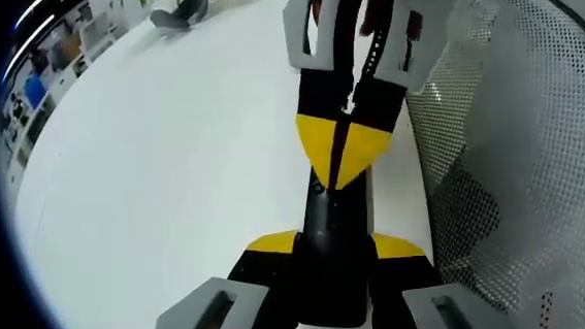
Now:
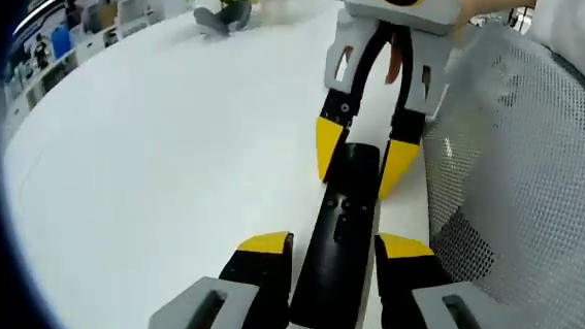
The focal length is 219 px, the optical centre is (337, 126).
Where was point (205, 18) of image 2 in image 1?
[163, 19]
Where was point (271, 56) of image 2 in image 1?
[237, 39]
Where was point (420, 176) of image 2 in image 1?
[411, 135]
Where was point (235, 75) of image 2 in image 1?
[203, 69]
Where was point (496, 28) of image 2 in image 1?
out of view
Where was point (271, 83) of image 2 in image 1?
[240, 67]
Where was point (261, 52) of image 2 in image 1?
[226, 37]
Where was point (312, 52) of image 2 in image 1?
[277, 25]
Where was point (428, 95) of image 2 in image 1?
moved
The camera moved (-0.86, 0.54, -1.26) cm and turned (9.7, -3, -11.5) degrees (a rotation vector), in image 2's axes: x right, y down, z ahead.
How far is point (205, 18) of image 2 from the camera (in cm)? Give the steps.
Match in image 1: (163, 19)
Lens distortion: too large to triangulate
Estimated depth ≈ 40.5 cm
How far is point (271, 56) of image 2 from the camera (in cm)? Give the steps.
Match in image 1: (237, 39)
Lens distortion: too large to triangulate
Estimated depth ≈ 38.1 cm
